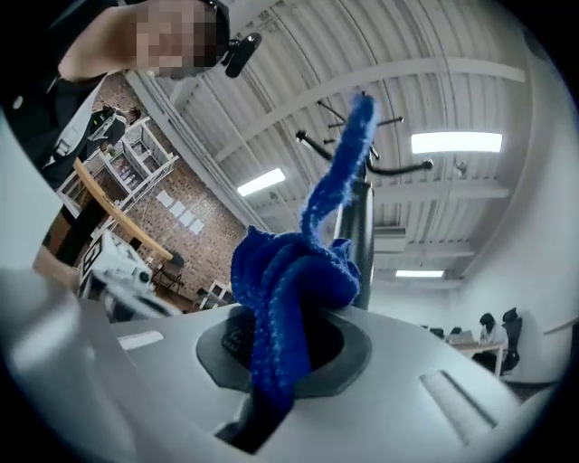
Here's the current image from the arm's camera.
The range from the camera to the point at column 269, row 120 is 1768 mm.
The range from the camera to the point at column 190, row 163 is 2325 mm.
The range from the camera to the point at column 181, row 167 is 2251 mm.
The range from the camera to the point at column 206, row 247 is 2729 mm.
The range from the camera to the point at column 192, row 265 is 2433 mm.
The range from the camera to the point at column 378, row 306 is 3517 mm.
